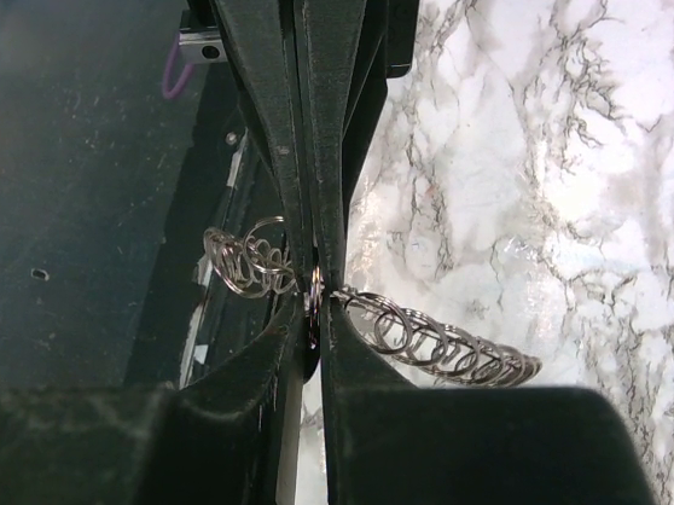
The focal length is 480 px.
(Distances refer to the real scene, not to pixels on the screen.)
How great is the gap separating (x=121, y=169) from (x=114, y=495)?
0.515m

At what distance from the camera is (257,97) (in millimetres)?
110

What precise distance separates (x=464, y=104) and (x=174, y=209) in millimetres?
287

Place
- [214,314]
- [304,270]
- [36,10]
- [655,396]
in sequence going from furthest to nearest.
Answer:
[36,10]
[214,314]
[655,396]
[304,270]

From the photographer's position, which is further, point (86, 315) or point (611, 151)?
point (86, 315)

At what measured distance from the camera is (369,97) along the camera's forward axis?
15.1cm

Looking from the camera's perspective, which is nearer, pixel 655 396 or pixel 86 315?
pixel 655 396

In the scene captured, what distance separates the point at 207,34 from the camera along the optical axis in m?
0.157

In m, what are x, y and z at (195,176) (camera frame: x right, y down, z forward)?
(-0.139, -0.074, 0.462)

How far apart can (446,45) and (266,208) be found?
0.223 meters

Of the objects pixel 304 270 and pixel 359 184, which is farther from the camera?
pixel 359 184

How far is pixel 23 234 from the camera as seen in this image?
502 millimetres

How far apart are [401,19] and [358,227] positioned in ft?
0.878

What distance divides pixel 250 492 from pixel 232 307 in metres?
0.370

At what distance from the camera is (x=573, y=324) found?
1.138 feet

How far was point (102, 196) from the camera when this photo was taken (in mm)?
487

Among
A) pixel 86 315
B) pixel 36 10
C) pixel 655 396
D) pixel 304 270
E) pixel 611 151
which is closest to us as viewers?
pixel 304 270

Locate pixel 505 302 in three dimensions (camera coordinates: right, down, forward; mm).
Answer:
(129, 38, 363)

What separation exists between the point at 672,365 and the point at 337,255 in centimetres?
31.5

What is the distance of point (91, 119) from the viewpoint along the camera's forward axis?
20.47 inches

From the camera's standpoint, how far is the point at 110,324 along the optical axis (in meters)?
0.446

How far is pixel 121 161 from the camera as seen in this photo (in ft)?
1.617

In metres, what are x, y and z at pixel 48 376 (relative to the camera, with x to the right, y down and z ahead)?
(-0.277, 0.119, 0.450)
